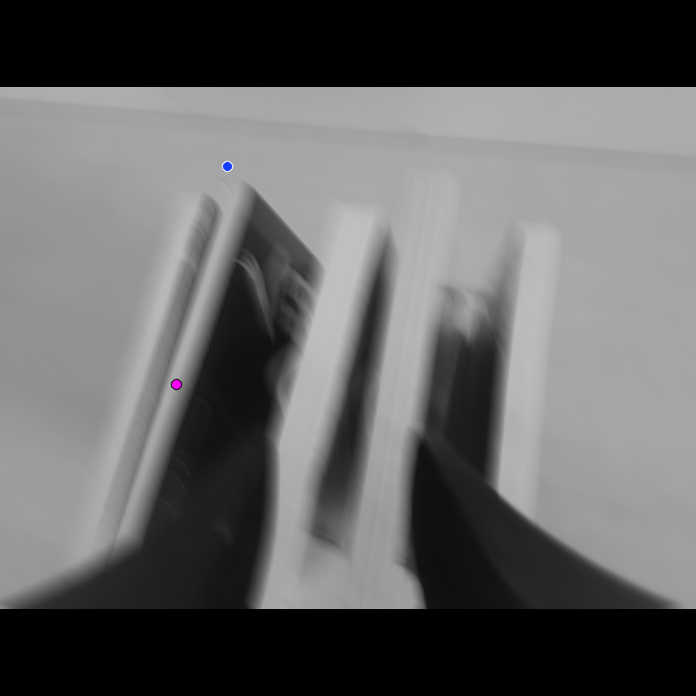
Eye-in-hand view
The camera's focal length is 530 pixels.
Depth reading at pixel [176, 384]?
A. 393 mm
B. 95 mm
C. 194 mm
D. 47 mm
C
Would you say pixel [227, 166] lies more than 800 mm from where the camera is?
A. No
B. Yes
A
